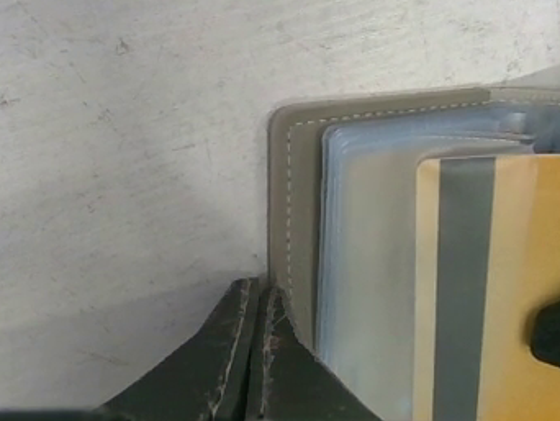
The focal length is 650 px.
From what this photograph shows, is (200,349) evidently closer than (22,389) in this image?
Yes

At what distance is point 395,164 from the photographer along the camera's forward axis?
5.82 inches

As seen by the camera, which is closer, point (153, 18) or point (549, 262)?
point (153, 18)

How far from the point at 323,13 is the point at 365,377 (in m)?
0.090

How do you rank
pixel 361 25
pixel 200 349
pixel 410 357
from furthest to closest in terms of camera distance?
1. pixel 410 357
2. pixel 361 25
3. pixel 200 349

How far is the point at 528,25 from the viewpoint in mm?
160

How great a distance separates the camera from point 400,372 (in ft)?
0.546

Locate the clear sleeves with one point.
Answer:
(365, 251)

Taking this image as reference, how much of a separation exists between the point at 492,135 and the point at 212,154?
69 millimetres

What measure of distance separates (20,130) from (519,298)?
0.123 m

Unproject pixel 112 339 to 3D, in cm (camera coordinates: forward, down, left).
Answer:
(14.1, 2.8, 3.7)

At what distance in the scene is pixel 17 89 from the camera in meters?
0.117

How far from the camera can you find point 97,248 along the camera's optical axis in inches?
5.23

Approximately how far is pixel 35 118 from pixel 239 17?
44 millimetres

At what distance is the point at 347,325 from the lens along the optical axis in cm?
15.8

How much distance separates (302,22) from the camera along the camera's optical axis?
135 mm

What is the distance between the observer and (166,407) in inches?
3.07

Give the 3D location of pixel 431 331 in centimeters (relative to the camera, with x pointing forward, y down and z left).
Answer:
(16.4, 3.1, -3.9)
